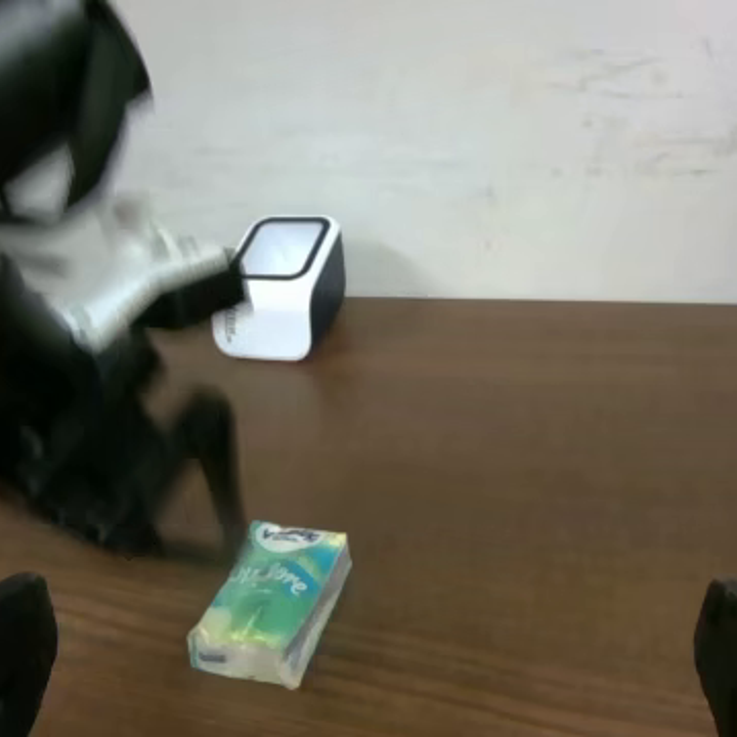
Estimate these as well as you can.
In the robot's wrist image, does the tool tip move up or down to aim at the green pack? down
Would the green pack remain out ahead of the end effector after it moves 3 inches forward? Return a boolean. True
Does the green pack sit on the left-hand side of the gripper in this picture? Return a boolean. True
